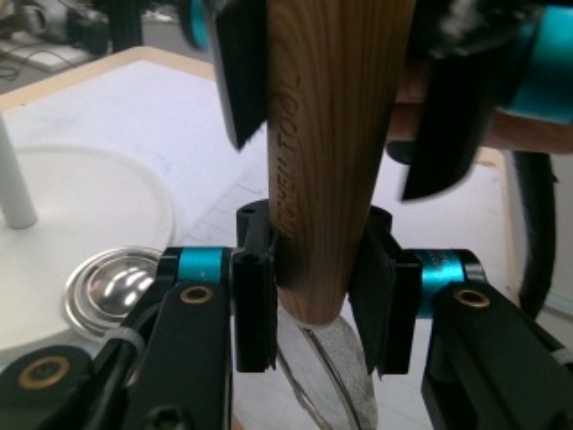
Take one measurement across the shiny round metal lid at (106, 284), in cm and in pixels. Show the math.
True size ≈ 6.2 cm
Edges: (74, 324), (138, 247)
Apparent size = √((138 − 74)² + (324 − 247)²) = 100 px
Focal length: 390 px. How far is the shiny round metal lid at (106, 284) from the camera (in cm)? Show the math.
Distance from the camera = focal length × true size / apparent size = 390 × 6.2 / 100 = 24.2 cm
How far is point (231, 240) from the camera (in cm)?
30.1
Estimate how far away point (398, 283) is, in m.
0.080
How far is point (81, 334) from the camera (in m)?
0.216
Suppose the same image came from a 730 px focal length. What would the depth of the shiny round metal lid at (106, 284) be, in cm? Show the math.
Distance from the camera = focal length × true size / apparent size = 730 × 6.2 / 100 = 45.3 cm
